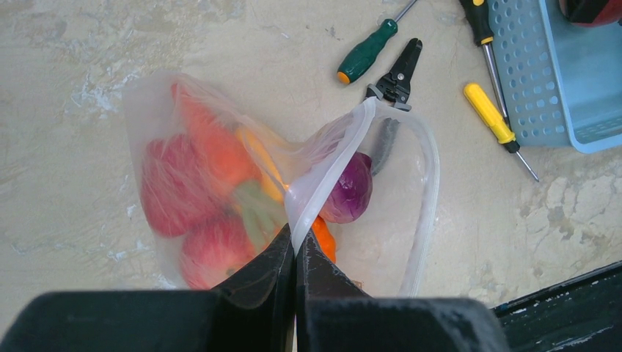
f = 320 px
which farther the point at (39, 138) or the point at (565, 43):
point at (565, 43)
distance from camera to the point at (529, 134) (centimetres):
35
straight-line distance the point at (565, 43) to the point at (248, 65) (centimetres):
39
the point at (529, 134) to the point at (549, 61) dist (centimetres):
8
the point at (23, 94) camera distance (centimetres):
31
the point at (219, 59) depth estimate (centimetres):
33
